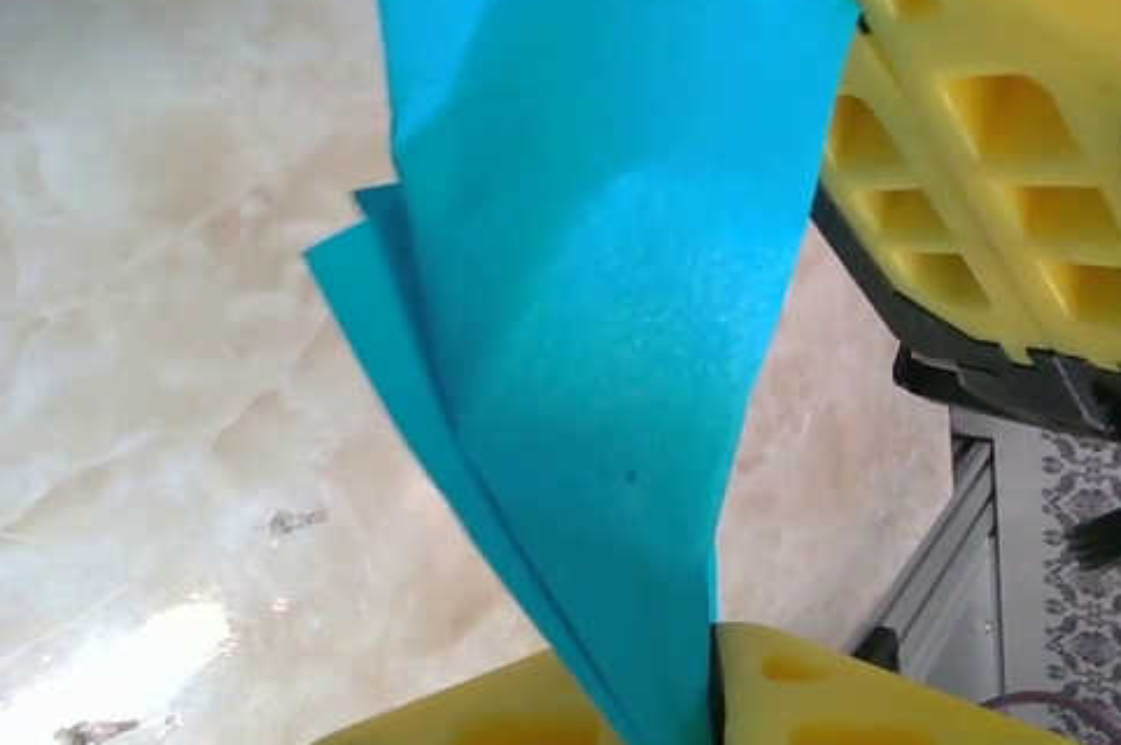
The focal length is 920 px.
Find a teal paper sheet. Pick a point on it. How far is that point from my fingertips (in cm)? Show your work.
Where the fingertips would meet: at (698, 663), depth: about 9.4 cm
Teal paper sheet: at (616, 8), depth: about 6.6 cm
Forward = object depth - fingertip depth = 6.6 - 9.4 = -2.8 cm
Right of the fingertips: about -0.6 cm
Down from the fingertips: about -5.7 cm
Distance = sqrt(forward^2 + right^2 + down^2) = sqrt((-2.8)^2 + (-0.6)^2 + (-5.7)^2) = 6.4 cm
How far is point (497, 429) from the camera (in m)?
0.06
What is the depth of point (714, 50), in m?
0.07
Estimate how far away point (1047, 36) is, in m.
0.07
